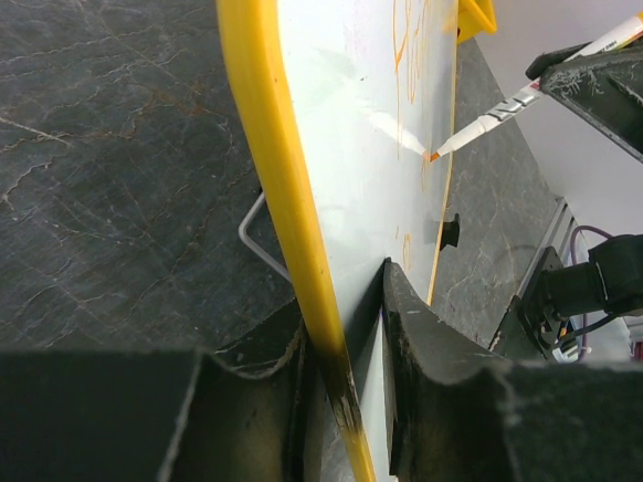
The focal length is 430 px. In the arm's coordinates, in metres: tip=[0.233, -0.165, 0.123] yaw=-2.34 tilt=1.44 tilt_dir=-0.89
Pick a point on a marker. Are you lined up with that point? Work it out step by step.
Marker: at (626, 28)
Where the gripper would land if it went straight down: (353, 274)
Gap right in the image ≈ 0.110 m
Gap up in the image ≈ 0.142 m
Image right, in the arm's axes = (cos(yaw), sin(yaw)) = (cos(-2.34), sin(-2.34)) = (-0.696, -0.718)
Image up, in the arm's axes = (-sin(yaw), cos(yaw)) = (0.718, -0.696)
Move = gap right × image right + gap up × image up = 0.110 × (-0.696, -0.718) + 0.142 × (0.718, -0.696) = (0.025, -0.178) m
New position = tip + move = (0.233, -0.165) + (0.025, -0.178) = (0.258, -0.343) m
Distance to move = √(0.025² + (-0.178)²) = 0.180 m
Lined up (within 0.02 m)? 0.180 ≥ 0.02, so no
